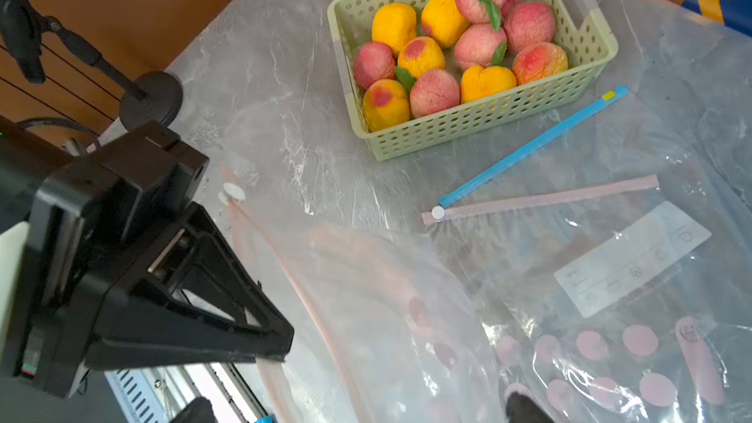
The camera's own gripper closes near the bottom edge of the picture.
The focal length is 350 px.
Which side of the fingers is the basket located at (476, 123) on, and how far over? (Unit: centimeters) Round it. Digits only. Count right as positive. 14
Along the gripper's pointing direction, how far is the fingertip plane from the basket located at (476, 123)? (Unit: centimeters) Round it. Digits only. 38
